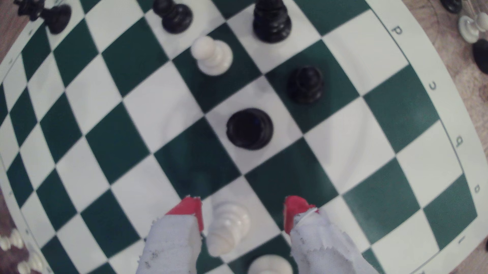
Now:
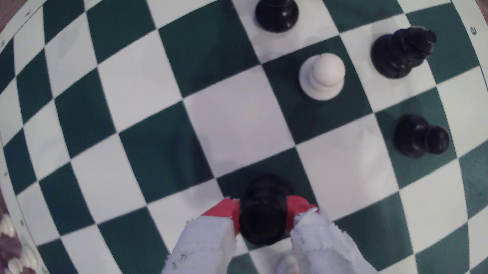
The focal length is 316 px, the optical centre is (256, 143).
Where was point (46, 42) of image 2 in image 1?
[28, 80]
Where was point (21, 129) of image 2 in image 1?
[18, 153]
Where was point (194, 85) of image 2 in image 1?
[128, 87]
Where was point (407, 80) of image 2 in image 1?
[290, 40]
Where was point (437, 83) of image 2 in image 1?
[321, 35]
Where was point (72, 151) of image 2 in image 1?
[55, 158]
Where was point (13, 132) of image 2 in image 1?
[12, 156]
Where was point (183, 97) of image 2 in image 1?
[122, 98]
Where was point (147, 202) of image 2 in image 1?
[110, 184]
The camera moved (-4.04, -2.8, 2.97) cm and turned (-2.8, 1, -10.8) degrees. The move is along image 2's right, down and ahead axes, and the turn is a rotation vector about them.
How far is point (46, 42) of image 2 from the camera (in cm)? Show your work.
Same point in image 1: (28, 80)
Lens distortion: too large to triangulate
Depth by eye ≈ 13.4 cm
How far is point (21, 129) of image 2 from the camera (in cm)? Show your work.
Same point in image 1: (18, 153)
Lens distortion: too large to triangulate
Depth by eye ≈ 13.9 cm
